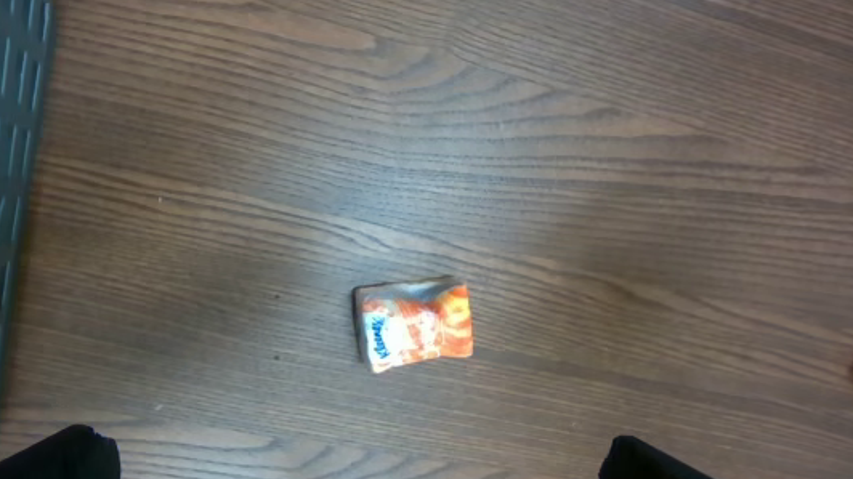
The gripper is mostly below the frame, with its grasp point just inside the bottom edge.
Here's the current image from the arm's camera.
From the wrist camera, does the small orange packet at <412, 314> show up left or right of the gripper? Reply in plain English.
In the photo, the small orange packet at <412, 314> is found to the right of the gripper.
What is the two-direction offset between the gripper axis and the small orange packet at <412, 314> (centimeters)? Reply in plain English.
Aligning the claw with the small orange packet at <412, 314> in the gripper's frame takes 3.8 cm to the right and 10.2 cm down.
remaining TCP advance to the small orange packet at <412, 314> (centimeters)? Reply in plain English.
The along-axis distance from the fingertips to the small orange packet at <412, 314> works out to 22.4 cm.
